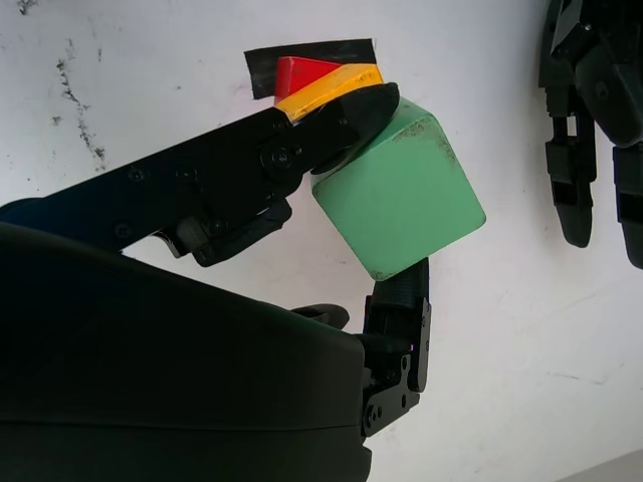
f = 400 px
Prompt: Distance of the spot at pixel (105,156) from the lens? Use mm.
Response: 249 mm

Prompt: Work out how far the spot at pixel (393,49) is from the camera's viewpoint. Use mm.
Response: 270 mm

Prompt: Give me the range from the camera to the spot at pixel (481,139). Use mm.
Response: 315 mm

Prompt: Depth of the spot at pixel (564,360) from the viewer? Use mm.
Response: 464 mm

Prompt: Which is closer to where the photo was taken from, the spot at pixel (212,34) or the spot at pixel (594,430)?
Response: the spot at pixel (212,34)

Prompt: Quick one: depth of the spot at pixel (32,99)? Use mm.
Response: 228 mm

